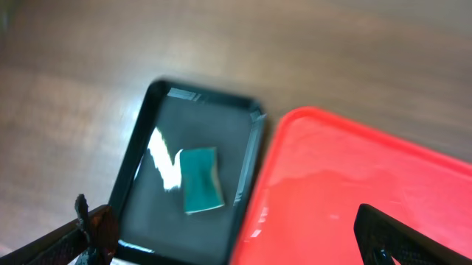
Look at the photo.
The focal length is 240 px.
Lateral offset direction of the green-backed foam sponge at pixel (x=202, y=188) relative to the TCP: left or right? Left.
can u tell if the tray at pixel (x=202, y=118) is left or right of gripper Left.
Along the approach axis only, how far from the fingertips to the green-backed foam sponge at pixel (x=202, y=188)? Roughly is fine. 8 inches.
What is the projected distance from the fingertips to the tray at pixel (x=202, y=118) along the approach direction? Roughly is fine. 12 inches.
